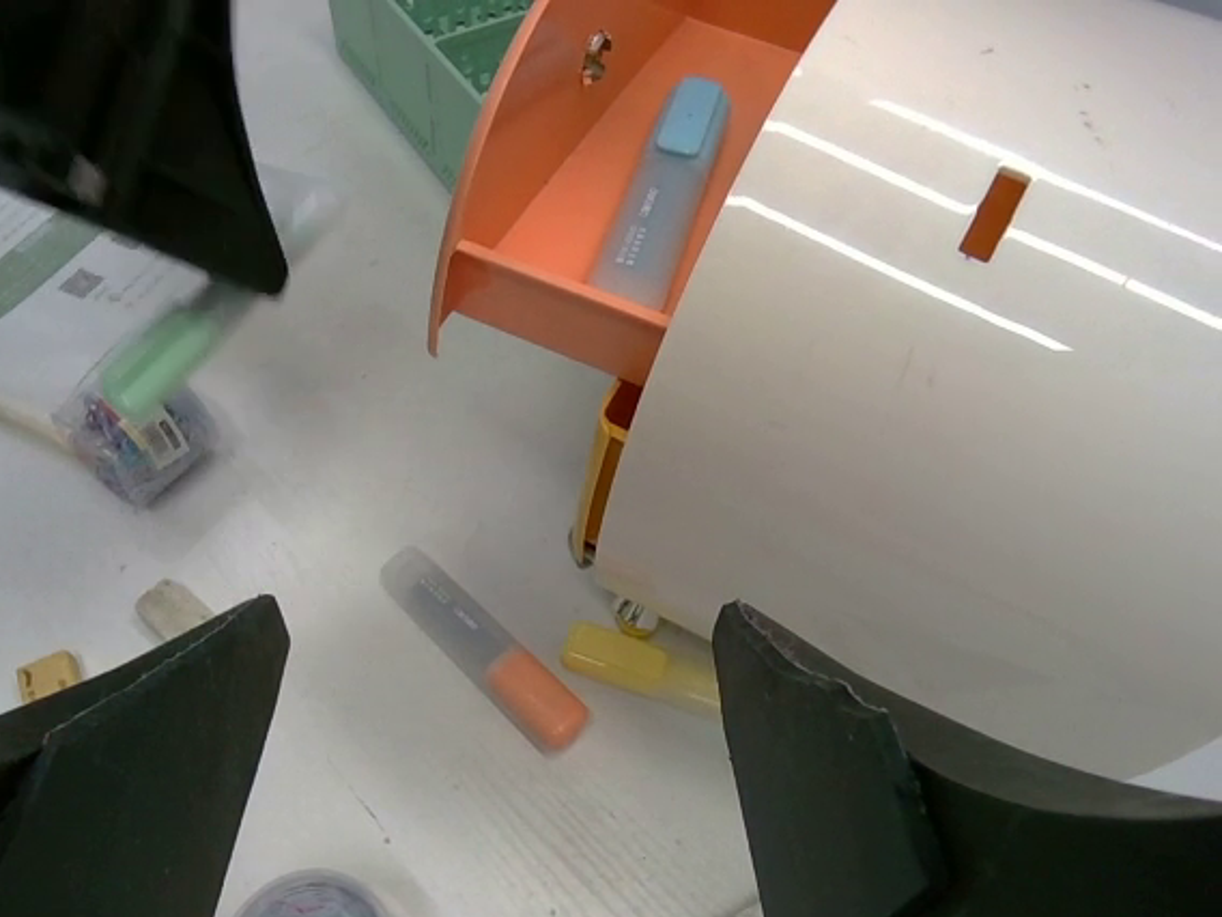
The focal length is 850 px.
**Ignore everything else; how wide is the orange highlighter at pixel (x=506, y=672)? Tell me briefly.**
Approximately 2.7 cm.

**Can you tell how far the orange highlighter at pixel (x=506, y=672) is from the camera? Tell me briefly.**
Approximately 36.7 cm.

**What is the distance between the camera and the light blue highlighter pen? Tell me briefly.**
24.6 cm.

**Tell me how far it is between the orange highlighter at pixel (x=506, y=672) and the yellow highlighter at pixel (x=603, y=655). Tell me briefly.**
Just about 4.4 cm.

